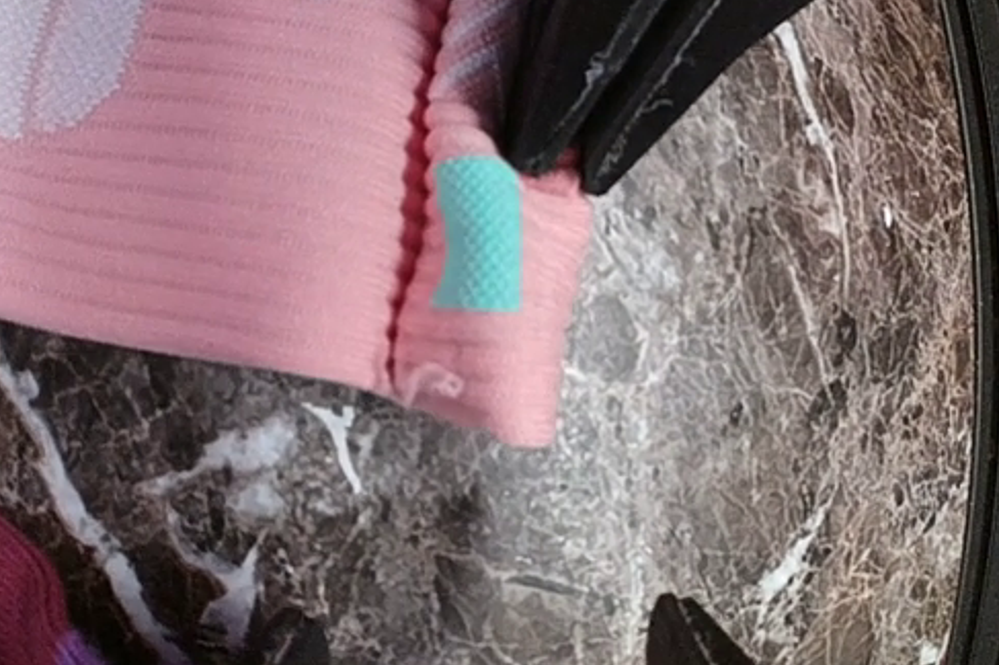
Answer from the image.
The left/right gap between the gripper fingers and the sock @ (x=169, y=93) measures 48 millimetres left.
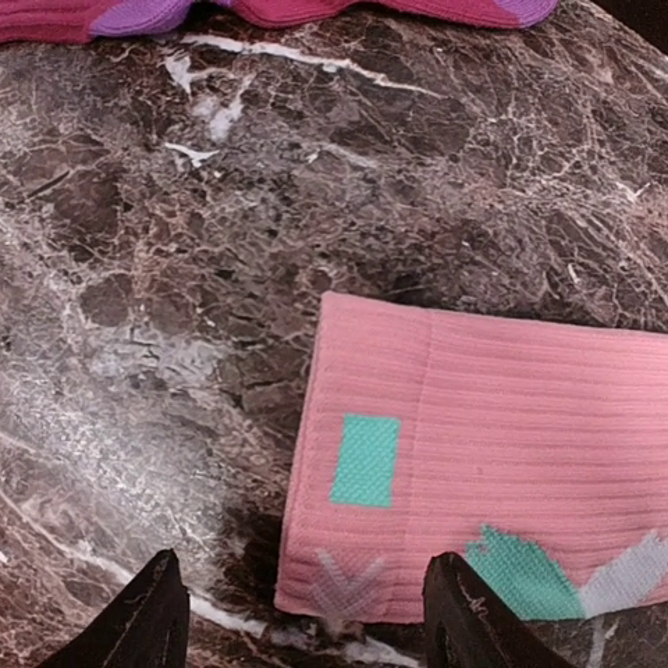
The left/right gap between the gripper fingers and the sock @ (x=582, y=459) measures 71 millimetres right.
